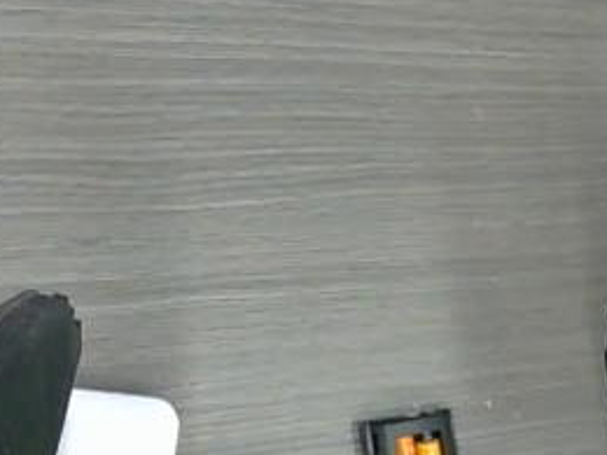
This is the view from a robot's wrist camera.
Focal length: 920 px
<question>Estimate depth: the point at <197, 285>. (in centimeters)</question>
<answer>~35.7 cm.</answer>
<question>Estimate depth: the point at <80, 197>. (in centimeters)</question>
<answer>~34.7 cm.</answer>
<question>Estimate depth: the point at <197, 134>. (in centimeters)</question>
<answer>~36.7 cm.</answer>
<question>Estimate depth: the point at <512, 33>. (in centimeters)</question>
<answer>~42.9 cm.</answer>
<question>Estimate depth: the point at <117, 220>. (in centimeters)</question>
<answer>~35.1 cm.</answer>
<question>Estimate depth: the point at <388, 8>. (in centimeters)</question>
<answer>~40.8 cm.</answer>
